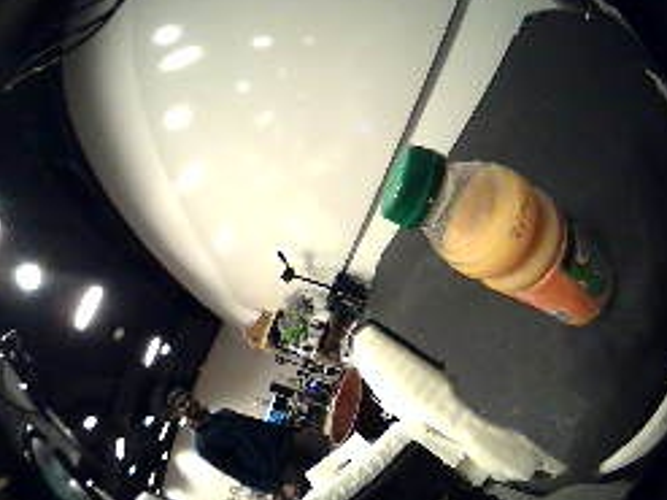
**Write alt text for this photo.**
A tilted wide-angle view of a green-capped bottle on a dark surface, with a cluttered room and a person in the background.

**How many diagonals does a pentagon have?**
A pentagon has five diagonals.

**Estimate the real-world distance between point 233,328 and the green cap at 414,187. Use cm. Tell me briefly.**
Roughly 703.4 centimeters in a straight line.

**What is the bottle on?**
a dark grey surface

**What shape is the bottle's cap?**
It is a short cylinder.

